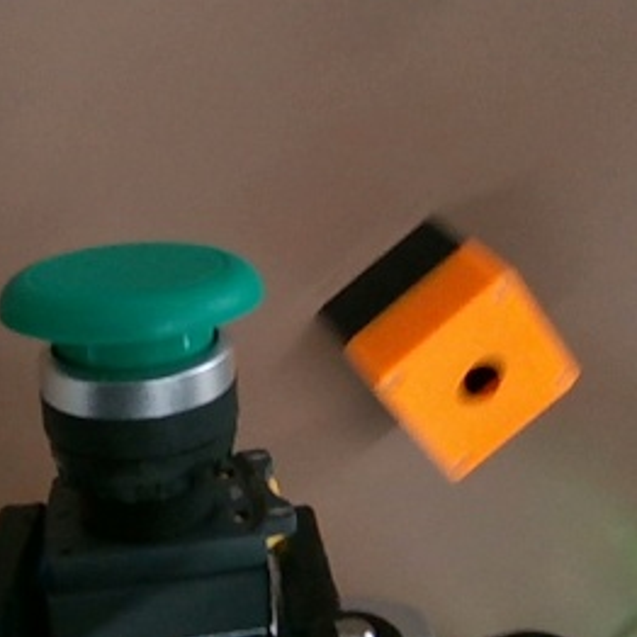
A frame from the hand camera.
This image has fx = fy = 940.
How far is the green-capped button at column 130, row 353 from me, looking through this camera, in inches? 5.2 inches
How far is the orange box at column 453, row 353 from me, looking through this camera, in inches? 15.5 inches
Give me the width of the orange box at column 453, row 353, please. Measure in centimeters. 7.9 centimeters
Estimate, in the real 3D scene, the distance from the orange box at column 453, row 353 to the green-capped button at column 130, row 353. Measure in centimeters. 28.7 centimeters
